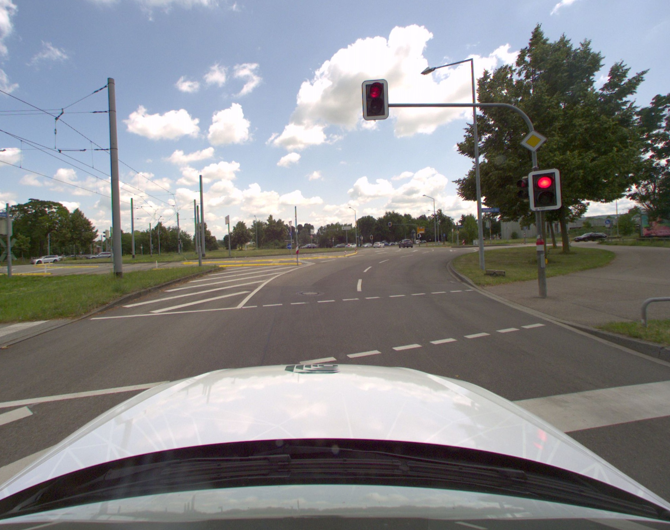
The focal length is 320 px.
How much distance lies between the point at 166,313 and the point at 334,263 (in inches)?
596

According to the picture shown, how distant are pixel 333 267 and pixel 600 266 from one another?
39.6ft

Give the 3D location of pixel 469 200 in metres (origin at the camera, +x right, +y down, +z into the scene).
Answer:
(8.67, -4.20, 21.84)

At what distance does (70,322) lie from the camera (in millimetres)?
6144

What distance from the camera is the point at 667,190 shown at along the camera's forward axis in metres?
37.3

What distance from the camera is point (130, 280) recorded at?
11.6 metres

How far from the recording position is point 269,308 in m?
7.44

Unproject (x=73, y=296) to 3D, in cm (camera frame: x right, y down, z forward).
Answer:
(-690, 82, 804)

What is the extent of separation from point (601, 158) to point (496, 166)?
3.95m

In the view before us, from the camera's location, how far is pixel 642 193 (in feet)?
128

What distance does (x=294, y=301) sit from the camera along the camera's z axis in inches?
328

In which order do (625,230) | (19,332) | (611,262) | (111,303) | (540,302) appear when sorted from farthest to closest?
(625,230), (611,262), (540,302), (111,303), (19,332)

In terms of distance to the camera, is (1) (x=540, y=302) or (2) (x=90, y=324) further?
(1) (x=540, y=302)

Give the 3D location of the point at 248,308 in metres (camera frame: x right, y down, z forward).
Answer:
(-2.06, 0.98, 7.47)

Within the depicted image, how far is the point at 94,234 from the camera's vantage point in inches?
2676

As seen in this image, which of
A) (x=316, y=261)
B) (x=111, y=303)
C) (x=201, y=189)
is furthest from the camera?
(x=201, y=189)

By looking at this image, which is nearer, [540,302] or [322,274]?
[540,302]

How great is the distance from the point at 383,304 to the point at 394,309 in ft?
1.72

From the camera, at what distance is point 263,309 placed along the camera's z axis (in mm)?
7324

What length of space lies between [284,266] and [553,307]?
49.3ft

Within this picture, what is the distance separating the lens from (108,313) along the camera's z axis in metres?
6.93

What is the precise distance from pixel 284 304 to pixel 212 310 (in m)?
1.66

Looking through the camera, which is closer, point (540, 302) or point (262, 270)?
point (540, 302)
